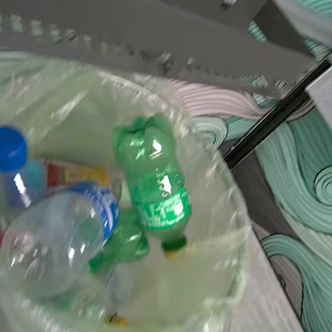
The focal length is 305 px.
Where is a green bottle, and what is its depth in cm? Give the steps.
Location: (157, 179)
Endpoints: (128, 190), (183, 177)
Size in the image = sqrt((183 - 128)**2 + (190 - 177)**2) = 57 px
Real size ~ 5.9 cm
Depth = focal length * real size / size in the image = 305 * 5.9 / 57 = 31.6 cm
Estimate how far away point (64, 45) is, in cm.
22.1
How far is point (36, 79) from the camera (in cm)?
26.5
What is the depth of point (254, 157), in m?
0.836
